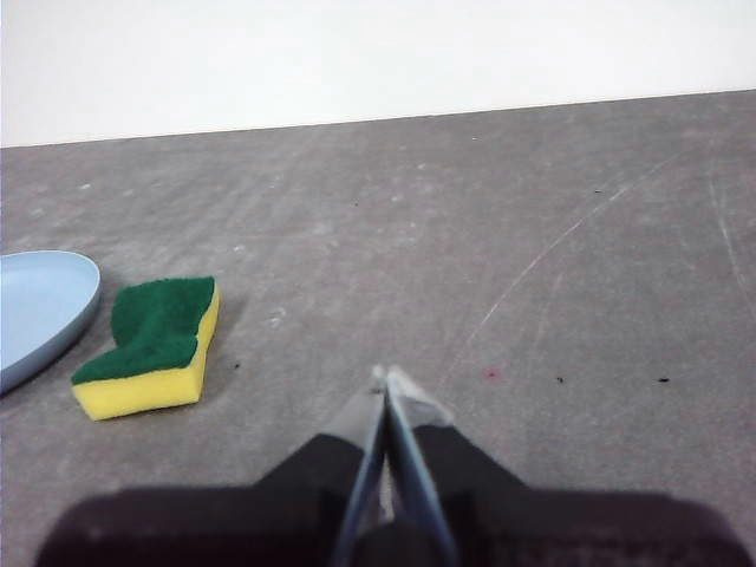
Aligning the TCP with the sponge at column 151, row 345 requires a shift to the left.
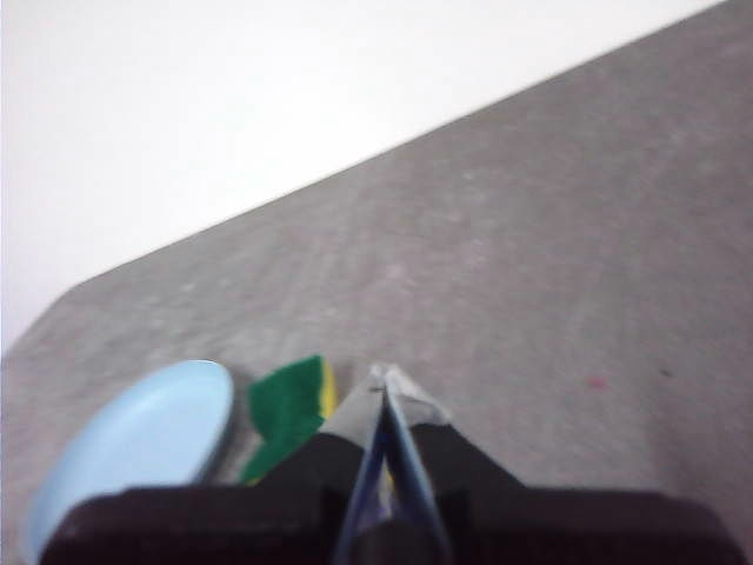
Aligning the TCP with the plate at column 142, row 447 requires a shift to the left.
